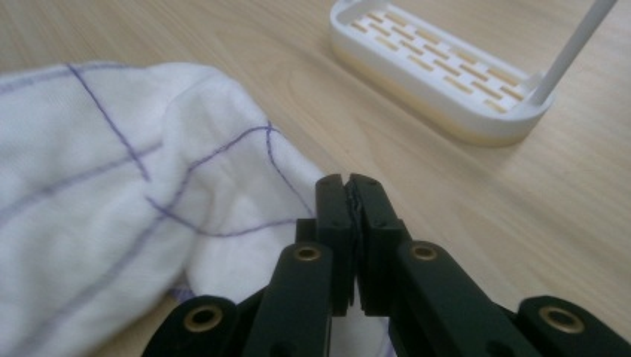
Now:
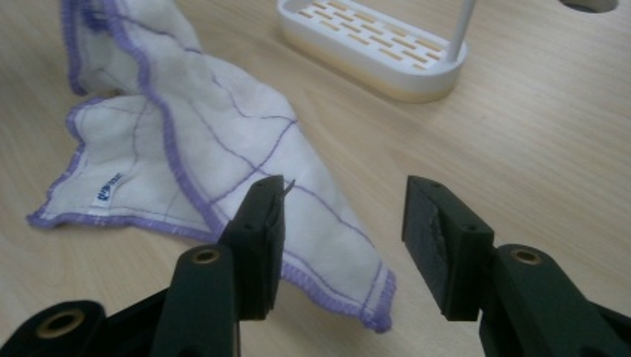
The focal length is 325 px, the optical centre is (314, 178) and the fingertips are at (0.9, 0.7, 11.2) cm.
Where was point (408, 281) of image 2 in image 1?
out of view
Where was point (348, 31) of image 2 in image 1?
[409, 53]
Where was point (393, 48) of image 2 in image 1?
[461, 77]
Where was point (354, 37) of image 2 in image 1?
[416, 61]
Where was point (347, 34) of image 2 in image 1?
[407, 56]
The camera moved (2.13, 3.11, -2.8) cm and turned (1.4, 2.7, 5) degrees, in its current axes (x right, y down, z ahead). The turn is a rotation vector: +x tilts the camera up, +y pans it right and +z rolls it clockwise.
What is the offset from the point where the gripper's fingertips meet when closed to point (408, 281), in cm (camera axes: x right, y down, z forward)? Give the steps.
In image 1: out of view, so can't triangulate
Depth by eye: about 16.5 cm
Right of the camera = (x - centre x) * depth / focal length = (408 - 314) * 16.5 / 325 = 4.8 cm
Down from the camera = (y - centre y) * depth / focal length = (281 - 178) * 16.5 / 325 = 5.2 cm
Offset = (right, down, depth) - fingertips = (4.8, 5.2, 16.5) - (0.9, 0.7, 11.2) = (3.9, 4.5, 5.3) cm
Would the fingertips close on that exact spot? no
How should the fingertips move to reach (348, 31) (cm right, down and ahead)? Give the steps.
In image 1: (409, 53)
Lens distortion: small
With the camera's turn undone = (409, 53) rotated by (-1.4, -2.7, -5) degrees = (381, 56)
Parallax in x = 381 - 348 = 33 px
Pixels from centre = 381 - 314 = 67 px
Depth = (focal length * move right - pixels from centre * move ahead) / parallax = (325 * 2.13 - 67 * (-2.8)) / 33 = (692.25 - (-187.6)) / 33 = 879.85 / 33 = 26.7 cm
Right of the camera = (x - centre x) * depth / focal length = (348 - 314) * 26.7 / 325 = 2.8 cm
Down from the camera = (y - centre y) * depth / focal length = (31 - 178) * 26.7 / 325 = -12.1 cm
Offset = (right, down, depth) - fingertips = (2.8, -12.1, 26.7) - (0.9, 0.7, 11.2) = (1.9, -12.8, 15.5) cm
Would the fingertips close on that exact spot? no
